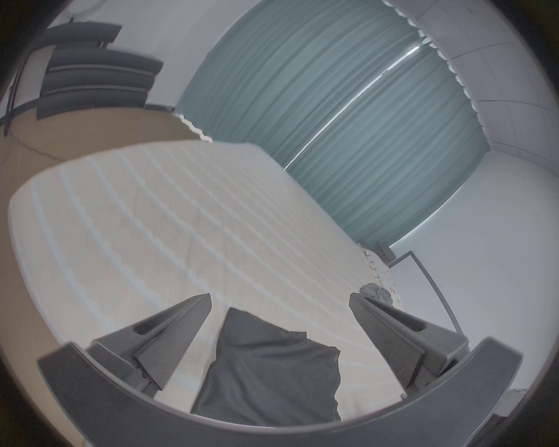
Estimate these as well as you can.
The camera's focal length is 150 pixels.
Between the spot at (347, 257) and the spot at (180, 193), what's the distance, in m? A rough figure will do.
1.03 metres
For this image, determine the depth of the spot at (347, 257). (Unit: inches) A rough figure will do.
39 inches
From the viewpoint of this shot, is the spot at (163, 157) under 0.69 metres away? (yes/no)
yes
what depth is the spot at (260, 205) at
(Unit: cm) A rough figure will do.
60 centimetres
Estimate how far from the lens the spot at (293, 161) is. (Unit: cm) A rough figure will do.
153 centimetres
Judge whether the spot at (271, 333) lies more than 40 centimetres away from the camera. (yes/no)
no
